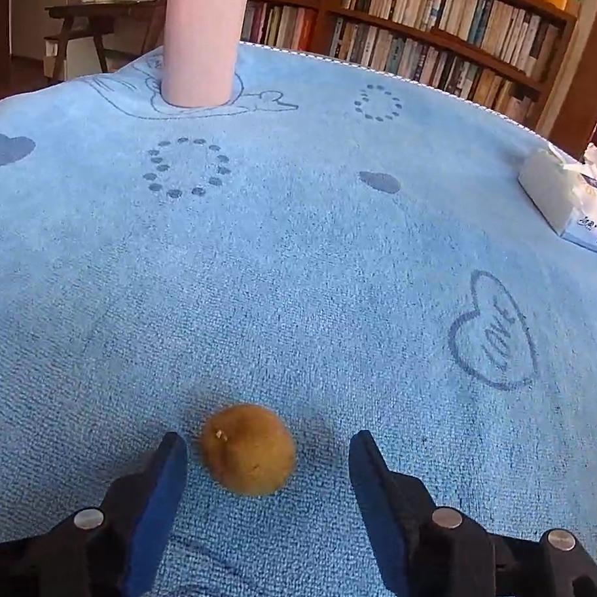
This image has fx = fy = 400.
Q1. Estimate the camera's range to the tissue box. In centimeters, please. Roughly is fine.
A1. Somewhere near 25 cm.

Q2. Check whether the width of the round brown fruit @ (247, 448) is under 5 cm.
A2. Yes.

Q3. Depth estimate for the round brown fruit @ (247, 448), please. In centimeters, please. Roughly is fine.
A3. 11 cm or so.

